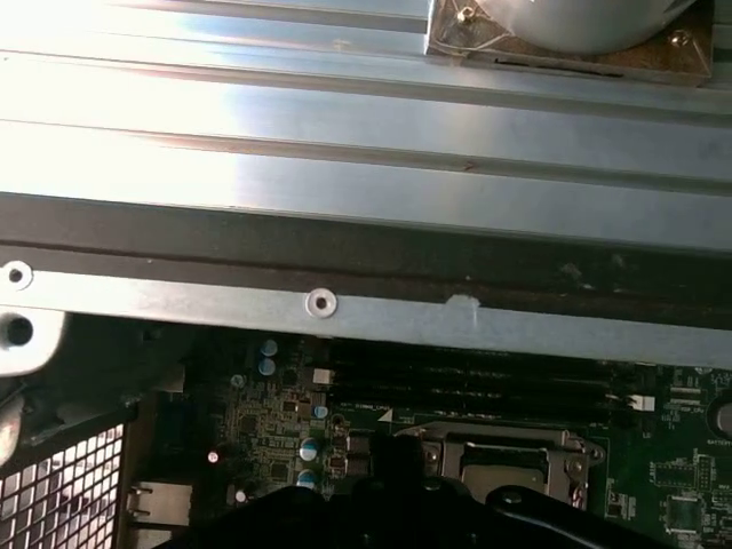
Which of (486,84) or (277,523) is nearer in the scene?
(277,523)

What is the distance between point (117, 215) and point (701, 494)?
27.6 cm

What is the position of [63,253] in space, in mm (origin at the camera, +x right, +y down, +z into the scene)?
(-49, -4, 74)

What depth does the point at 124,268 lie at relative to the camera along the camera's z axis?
0.07 metres

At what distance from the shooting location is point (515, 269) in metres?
0.07

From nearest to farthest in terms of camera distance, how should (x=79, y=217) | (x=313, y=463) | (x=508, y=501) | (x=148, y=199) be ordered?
(x=79, y=217)
(x=508, y=501)
(x=313, y=463)
(x=148, y=199)

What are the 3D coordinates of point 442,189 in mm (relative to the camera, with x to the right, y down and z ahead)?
(43, -50, 251)

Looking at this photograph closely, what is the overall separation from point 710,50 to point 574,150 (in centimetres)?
9.3

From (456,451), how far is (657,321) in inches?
6.16

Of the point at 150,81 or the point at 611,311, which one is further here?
the point at 150,81

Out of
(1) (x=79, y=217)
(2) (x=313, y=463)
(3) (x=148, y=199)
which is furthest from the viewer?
(3) (x=148, y=199)

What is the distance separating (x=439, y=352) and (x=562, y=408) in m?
0.07

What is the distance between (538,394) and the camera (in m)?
0.22

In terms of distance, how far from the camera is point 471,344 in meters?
0.07

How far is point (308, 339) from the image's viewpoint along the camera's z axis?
216mm

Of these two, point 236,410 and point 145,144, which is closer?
point 236,410

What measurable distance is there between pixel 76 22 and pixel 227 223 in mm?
265

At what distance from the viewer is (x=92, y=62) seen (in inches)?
9.92

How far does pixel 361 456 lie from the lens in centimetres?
21.2

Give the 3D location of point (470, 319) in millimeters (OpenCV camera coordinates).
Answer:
(17, 7, 74)

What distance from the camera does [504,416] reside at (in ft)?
0.72

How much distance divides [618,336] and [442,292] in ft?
0.10

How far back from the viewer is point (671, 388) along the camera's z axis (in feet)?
0.73
